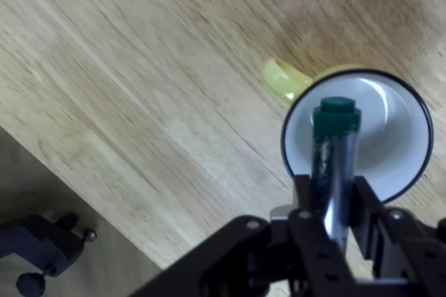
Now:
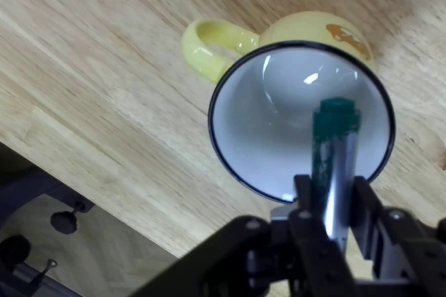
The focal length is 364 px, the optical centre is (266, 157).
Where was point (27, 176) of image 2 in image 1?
[1, 232]
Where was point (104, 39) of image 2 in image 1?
[173, 75]
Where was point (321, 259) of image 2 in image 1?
on the gripper
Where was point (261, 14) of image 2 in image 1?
[311, 65]
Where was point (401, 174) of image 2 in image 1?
[415, 207]
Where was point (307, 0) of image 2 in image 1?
[348, 57]
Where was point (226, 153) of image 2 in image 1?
[291, 159]
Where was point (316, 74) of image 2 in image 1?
hidden
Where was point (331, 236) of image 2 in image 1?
moved
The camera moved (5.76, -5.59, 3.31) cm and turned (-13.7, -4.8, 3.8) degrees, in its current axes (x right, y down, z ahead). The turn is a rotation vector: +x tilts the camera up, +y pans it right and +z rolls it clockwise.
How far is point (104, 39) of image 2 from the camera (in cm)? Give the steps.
In image 1: (173, 75)
Lens distortion: small
Without the rotation = (173, 75) rotated by (13.7, 4.8, -3.8) degrees = (190, -15)
Disparity in x = 190 - 104 = 86 px
Pixels from centre = 190 - 266 = -76 px
Depth = (focal length * move right - pixels from centre * move ahead) / disparity = (364 * 5.76 - (-76) * 3.31) / 86 = (2096.64 - (-251.56)) / 86 = 2348.2 / 86 = 27.3 cm
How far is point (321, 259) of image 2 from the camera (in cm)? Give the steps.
In image 1: it moves with the camera, so can't triangulate
Depth: about 9.6 cm
